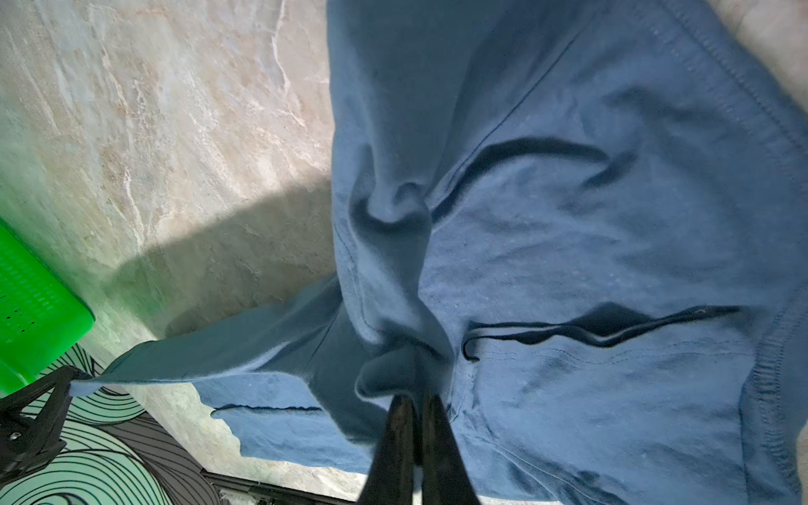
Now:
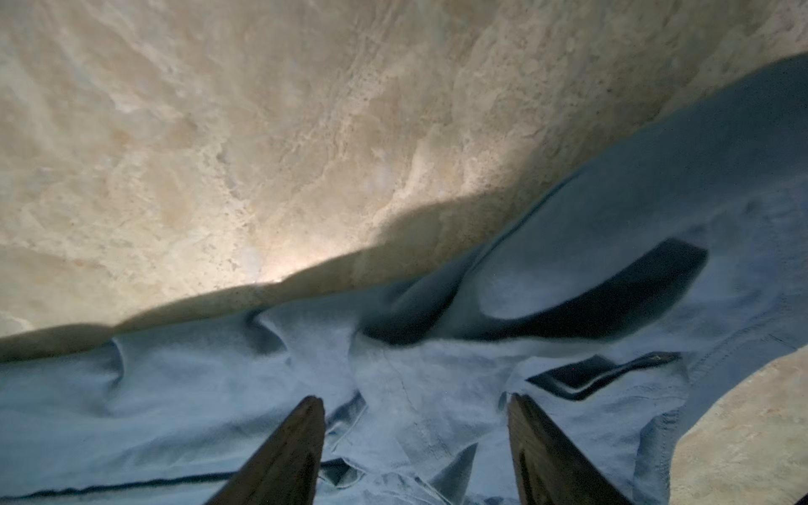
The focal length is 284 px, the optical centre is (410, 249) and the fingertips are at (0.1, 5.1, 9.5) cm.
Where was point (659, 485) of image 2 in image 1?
[774, 470]
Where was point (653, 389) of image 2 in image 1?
[706, 344]
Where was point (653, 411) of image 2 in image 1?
[728, 375]
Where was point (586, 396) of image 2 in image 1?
[615, 344]
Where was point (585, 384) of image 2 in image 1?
[613, 334]
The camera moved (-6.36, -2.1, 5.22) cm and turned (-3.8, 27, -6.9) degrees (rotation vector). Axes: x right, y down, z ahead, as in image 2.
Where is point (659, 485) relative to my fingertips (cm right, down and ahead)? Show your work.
Same point in image 1: (774, 470)
Lens distortion: small
Without the rotation = (774, 470) rotated by (3.8, -27, 6.9) degrees = (520, 402)
Disparity in x = 520 − 659 = -139 px
Pixels from centre = 520 − 410 = 110 px
Depth = (focal length × move right − pixels from centre × move ahead) / disparity = (284 × (-6.36) − 110 × 5.22) / (-139) = (-1806.24 − 574.2) / (-139) = -2380.44 / (-139) = 17.1 cm
Right of the camera ≈ 15.0 cm
Down from the camera ≈ 13.3 cm
From the fingertips = (right, down, depth) − fingertips = (15.0, 13.3, 17.1) − (0.1, 5.1, 9.5) = (14.9, 8.2, 7.6) cm
Between the fingers? no
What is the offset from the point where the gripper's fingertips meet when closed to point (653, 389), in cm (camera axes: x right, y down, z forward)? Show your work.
Same point in image 1: (706, 344)
Lens distortion: small
Without the rotation = (706, 344) rotated by (3.8, -27, 6.9) degrees = (498, 320)
Disparity in x = 498 − 653 = -155 px
Pixels from centre = 498 − 410 = 88 px
Depth = (focal length × move right − pixels from centre × move ahead) / disparity = (284 × (-6.36) − 88 × 5.22) / (-155) = (-1806.24 − 459.36) / (-155) = -2265.6 / (-155) = 14.6 cm
Right of the camera ≈ 12.5 cm
Down from the camera ≈ 6.7 cm
From the fingertips = (right, down, depth) − fingertips = (12.5, 6.7, 14.6) − (0.1, 5.1, 9.5) = (12.4, 1.6, 5.1) cm
Between the fingers? no
